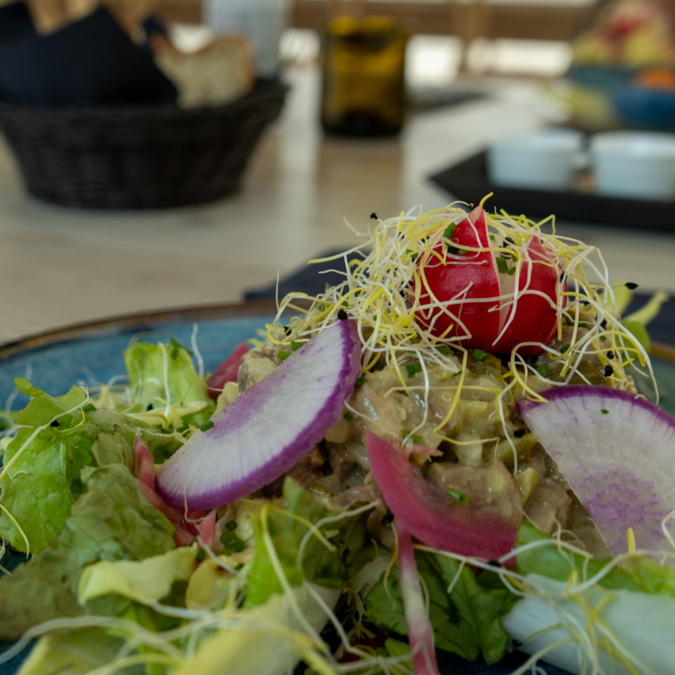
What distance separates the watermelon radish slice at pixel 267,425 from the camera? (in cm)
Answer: 38.2 cm
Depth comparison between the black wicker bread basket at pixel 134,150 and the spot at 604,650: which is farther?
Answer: the black wicker bread basket at pixel 134,150
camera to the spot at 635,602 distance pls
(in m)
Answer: 0.360 m
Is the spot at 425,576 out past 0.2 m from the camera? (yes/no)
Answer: yes
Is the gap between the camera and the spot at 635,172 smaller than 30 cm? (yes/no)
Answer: no
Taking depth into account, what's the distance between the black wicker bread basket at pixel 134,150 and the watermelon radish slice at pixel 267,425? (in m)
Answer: 0.469 m
